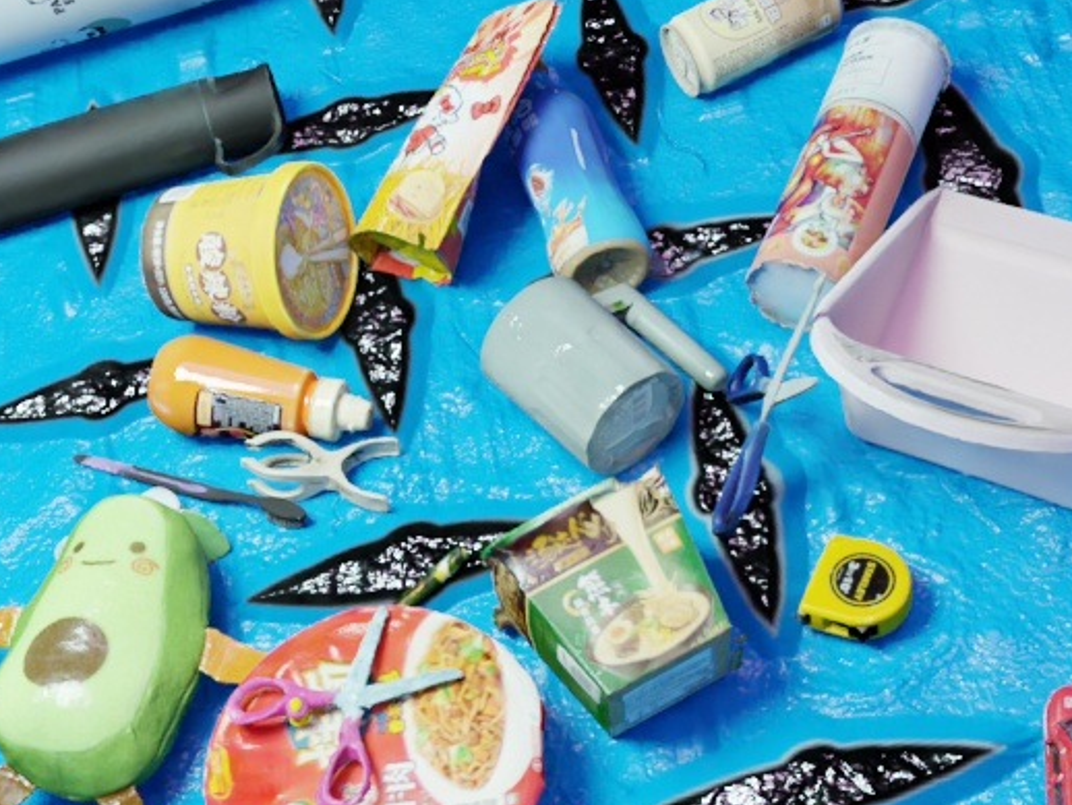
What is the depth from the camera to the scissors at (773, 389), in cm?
110.7
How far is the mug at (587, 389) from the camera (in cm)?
118.4
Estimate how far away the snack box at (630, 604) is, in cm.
106.4
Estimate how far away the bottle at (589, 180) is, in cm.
129.5
